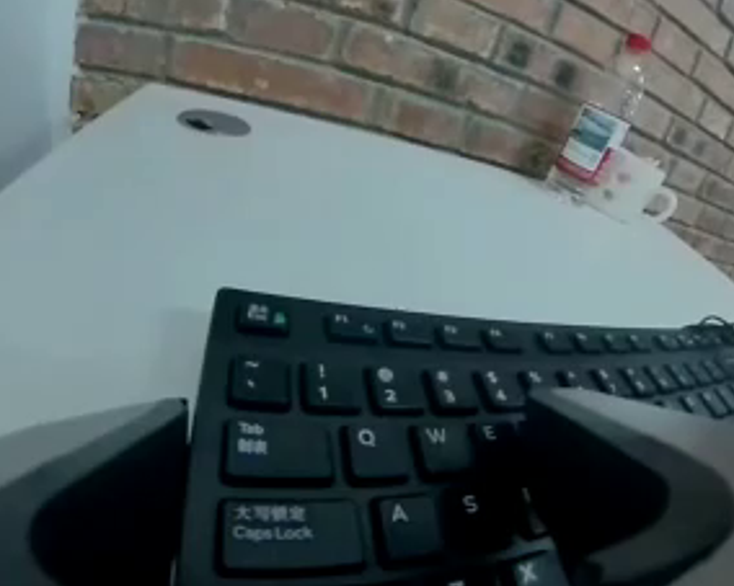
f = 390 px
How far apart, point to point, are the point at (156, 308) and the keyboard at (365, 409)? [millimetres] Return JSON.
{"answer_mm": 93}
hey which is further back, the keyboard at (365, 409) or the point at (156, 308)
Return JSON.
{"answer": "point at (156, 308)"}
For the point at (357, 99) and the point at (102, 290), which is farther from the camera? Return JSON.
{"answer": "point at (357, 99)"}
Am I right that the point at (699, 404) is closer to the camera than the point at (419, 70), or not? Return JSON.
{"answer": true}
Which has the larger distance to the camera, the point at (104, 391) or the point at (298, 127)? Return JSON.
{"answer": "point at (298, 127)"}
